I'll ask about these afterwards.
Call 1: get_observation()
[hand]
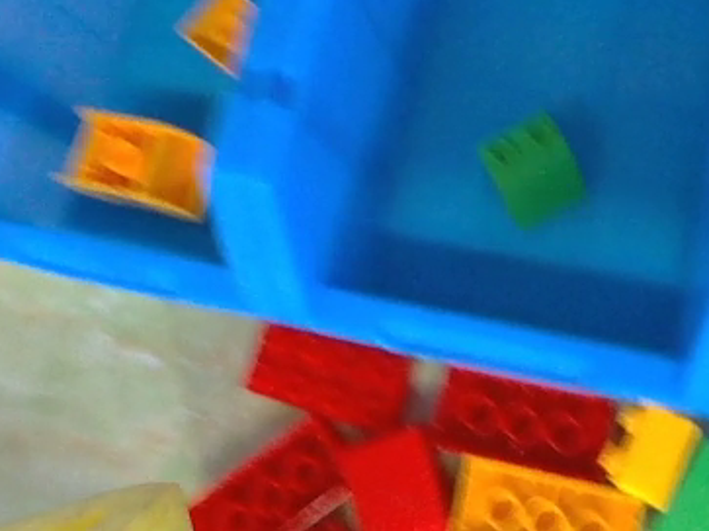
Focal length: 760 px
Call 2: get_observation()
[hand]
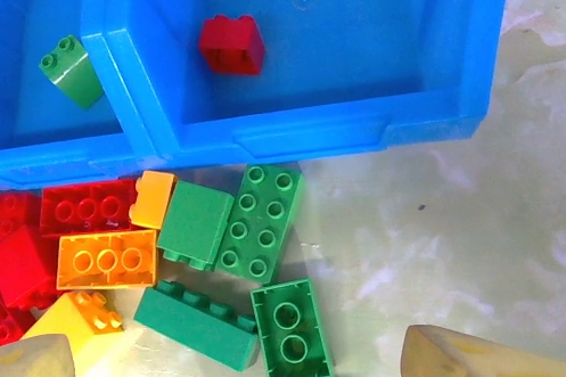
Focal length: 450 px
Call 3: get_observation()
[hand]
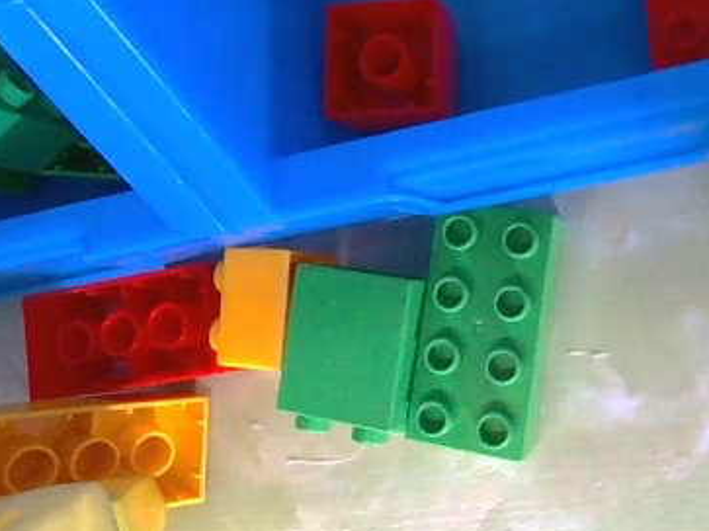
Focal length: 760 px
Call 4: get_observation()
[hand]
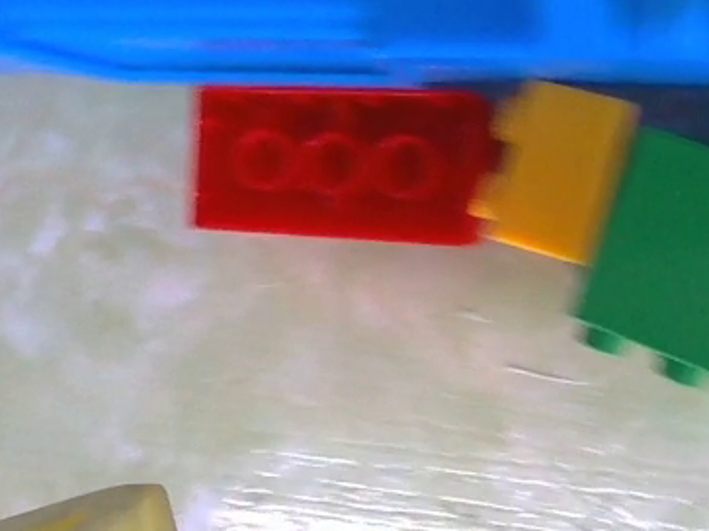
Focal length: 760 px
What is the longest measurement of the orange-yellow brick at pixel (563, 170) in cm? 3.2 cm
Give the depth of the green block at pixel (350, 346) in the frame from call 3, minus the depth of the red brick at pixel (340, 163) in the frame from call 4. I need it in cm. 2.8 cm
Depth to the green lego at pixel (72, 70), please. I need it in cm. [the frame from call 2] 29.0 cm
